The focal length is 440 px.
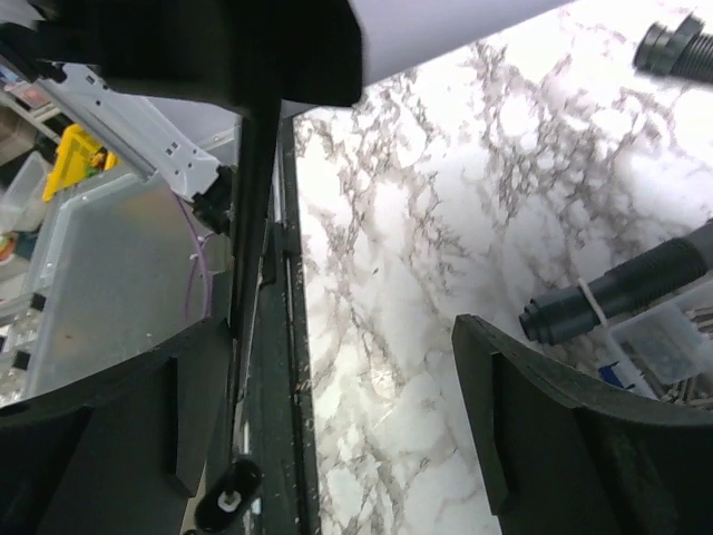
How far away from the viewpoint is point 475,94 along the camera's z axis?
67.6 cm

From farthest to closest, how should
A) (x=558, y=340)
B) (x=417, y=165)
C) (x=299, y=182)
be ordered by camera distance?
(x=299, y=182)
(x=417, y=165)
(x=558, y=340)

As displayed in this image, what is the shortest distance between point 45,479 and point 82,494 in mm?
10

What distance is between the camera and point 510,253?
1.747 ft

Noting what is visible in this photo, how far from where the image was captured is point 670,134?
52.9cm

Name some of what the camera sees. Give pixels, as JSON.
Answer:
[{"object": "clear container", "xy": [660, 337]}]

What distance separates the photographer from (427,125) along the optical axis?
0.682 meters

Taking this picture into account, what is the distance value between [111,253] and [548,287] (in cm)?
75.5

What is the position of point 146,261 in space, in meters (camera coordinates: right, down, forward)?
(-0.377, -0.015, 0.769)

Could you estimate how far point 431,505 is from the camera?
437 millimetres

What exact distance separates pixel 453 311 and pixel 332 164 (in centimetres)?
33.4

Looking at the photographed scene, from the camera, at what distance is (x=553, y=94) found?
62.2 cm

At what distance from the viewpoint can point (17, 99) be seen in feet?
6.813

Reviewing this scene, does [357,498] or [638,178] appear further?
[638,178]

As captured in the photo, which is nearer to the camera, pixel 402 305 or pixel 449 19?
pixel 402 305

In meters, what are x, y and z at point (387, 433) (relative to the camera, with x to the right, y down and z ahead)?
(0.031, 0.182, 0.486)

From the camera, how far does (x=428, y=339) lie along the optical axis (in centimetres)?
52.0

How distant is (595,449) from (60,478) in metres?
0.078
